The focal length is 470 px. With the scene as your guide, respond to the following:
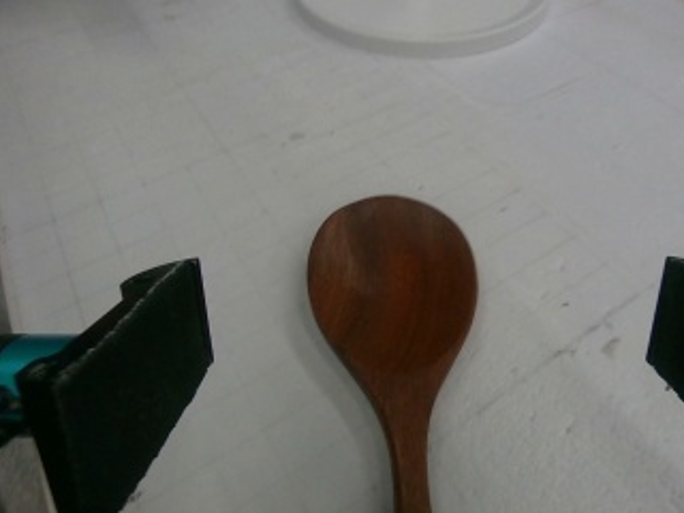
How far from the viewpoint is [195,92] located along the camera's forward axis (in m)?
0.311

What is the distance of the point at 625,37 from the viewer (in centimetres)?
32.2

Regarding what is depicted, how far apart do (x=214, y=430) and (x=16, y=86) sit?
0.958 ft

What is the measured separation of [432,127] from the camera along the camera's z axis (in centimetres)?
27.5

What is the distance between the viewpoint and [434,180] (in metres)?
0.248

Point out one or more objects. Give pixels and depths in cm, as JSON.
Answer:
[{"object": "wooden spoon", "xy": [396, 289], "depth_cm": 19.5}]

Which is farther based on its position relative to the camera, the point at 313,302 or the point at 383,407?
the point at 313,302

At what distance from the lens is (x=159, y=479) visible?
0.557 ft

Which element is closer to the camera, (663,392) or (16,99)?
(663,392)

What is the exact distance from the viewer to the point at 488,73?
304mm

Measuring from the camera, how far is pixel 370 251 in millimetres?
208

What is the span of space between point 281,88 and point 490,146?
0.465 ft

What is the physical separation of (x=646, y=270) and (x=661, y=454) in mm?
84

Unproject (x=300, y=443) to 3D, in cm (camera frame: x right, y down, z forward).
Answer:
(-1.5, 6.9, 17.3)

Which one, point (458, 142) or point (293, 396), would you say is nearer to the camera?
point (293, 396)

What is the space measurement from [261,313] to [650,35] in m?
0.341

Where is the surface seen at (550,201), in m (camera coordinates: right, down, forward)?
(0.108, -0.028, 0.233)

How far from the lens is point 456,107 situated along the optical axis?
0.285 meters
